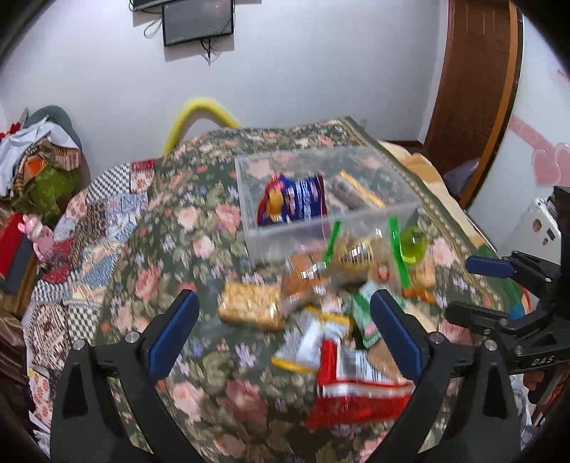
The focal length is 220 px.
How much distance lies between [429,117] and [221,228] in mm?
2343

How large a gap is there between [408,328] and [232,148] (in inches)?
20.03

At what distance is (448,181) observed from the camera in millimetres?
1392

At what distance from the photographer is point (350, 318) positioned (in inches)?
8.63

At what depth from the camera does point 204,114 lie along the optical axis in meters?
1.171

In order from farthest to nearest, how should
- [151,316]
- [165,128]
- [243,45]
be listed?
1. [165,128]
2. [243,45]
3. [151,316]

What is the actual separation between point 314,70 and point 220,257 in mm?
1443

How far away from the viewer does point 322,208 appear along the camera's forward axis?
300 millimetres

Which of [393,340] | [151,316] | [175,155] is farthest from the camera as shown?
[175,155]

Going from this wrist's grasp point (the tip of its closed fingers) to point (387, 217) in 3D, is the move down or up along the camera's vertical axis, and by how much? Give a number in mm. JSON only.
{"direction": "up", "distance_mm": 52}

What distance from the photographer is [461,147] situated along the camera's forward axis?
4.617ft

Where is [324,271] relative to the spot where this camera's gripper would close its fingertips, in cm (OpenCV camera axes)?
(4.1, 0.9, 9.5)

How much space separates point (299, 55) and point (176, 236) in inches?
54.42

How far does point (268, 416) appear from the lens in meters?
0.161

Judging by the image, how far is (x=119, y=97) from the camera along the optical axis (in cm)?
84.2

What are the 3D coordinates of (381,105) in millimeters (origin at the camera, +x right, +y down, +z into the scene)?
(819, -1061, 1519)

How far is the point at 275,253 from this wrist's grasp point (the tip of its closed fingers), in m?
0.146

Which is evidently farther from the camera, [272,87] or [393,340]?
[272,87]

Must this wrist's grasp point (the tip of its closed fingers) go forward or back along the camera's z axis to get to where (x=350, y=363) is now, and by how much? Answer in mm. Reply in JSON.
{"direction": "forward", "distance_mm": 32}

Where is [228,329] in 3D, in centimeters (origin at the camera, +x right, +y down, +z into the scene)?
(-6.8, 11.8, 23.6)

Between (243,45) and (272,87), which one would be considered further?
(272,87)

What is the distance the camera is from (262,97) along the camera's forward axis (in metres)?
1.226

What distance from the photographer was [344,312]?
0.236 metres

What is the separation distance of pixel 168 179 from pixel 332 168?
0.389 m

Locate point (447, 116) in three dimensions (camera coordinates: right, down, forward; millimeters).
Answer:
(1526, -1069, 1431)

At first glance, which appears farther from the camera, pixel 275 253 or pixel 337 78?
pixel 337 78

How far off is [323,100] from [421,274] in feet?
4.939
